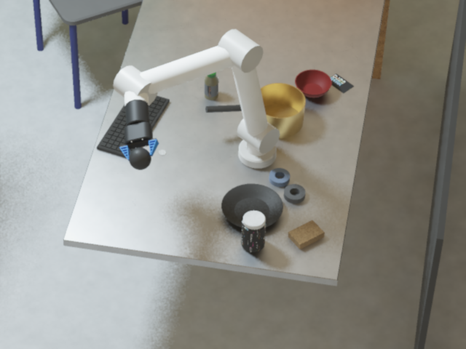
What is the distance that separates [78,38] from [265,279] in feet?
4.86

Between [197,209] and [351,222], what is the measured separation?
1.02 m

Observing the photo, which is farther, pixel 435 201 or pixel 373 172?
pixel 373 172

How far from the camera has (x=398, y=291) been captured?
5.69 m

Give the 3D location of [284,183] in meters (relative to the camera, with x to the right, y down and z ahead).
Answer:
(0.164, 0.029, 5.132)

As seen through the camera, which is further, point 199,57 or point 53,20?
point 53,20

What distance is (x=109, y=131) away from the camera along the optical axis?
5273 mm

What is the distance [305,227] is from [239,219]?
20.9 centimetres

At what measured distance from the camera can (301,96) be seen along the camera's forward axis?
531.4 centimetres

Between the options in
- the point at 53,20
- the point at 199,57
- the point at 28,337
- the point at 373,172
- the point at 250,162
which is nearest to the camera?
the point at 199,57

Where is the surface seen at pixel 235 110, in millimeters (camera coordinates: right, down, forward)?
(8, -210, 5239)

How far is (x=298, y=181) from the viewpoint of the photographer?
5158mm

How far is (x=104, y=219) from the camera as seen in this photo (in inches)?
197.83

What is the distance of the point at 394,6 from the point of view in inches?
267.00

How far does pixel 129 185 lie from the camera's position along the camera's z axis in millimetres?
5128

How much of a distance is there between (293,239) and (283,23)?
1.04 meters

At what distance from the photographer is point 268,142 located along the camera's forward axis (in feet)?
16.84
